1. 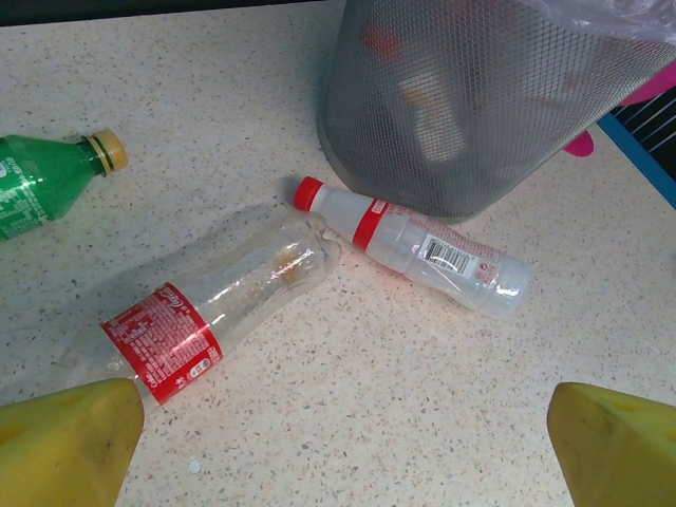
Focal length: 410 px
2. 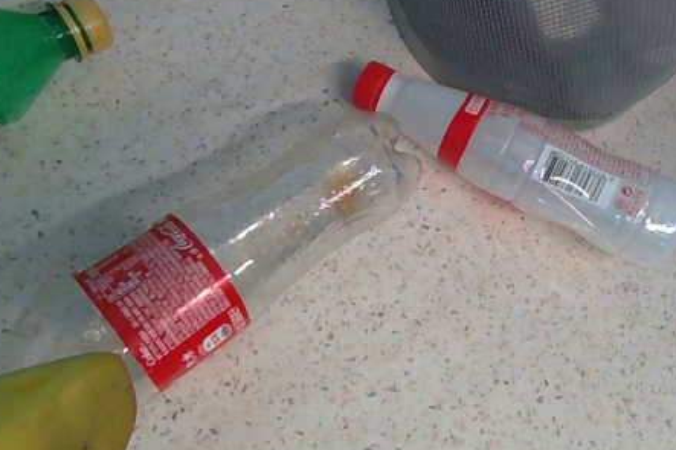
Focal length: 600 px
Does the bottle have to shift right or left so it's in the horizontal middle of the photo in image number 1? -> left
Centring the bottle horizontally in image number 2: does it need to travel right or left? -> left
